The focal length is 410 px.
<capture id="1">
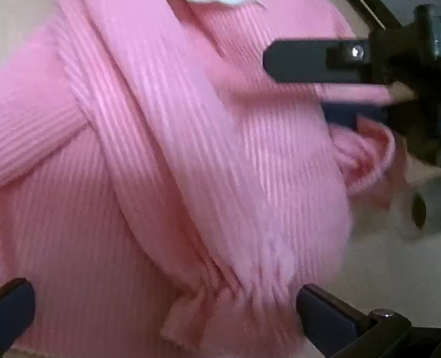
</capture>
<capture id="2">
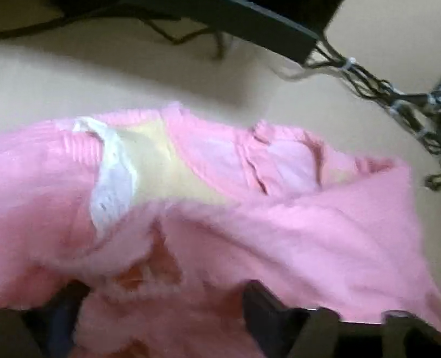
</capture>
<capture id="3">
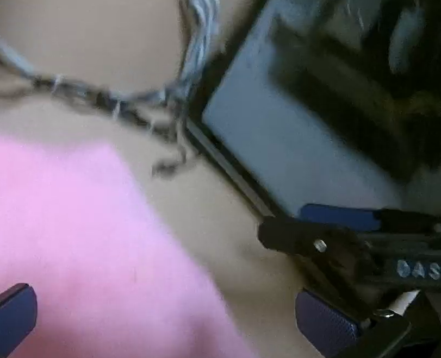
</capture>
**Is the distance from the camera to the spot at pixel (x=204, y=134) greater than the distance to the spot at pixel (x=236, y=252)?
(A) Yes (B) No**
(A)

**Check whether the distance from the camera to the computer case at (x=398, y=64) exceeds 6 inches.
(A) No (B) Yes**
(B)

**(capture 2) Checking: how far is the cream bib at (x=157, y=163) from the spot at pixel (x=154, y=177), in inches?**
0.4 inches

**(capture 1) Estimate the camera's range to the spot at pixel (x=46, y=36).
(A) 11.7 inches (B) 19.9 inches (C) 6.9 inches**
(C)

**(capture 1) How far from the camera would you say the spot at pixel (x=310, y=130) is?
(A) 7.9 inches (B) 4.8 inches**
(A)

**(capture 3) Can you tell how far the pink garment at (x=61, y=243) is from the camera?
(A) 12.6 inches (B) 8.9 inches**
(B)

